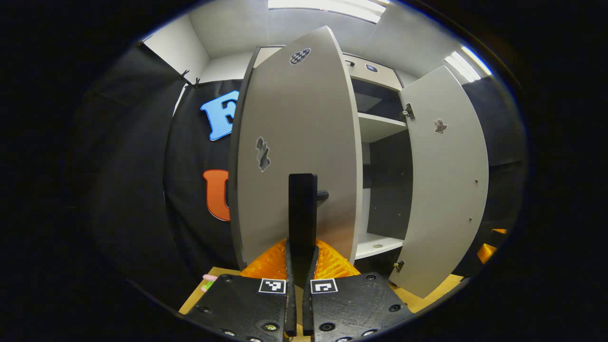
[request] What distance is point (370, 260) from the camera at in centimetres?
[reply] about 53.6 centimetres
[request] What distance is point (228, 264) from the camera at in centimetres?
[reply] about 62.9 centimetres
[request] What distance is point (402, 197) from the camera at in centimetres?
[reply] about 40.2 centimetres
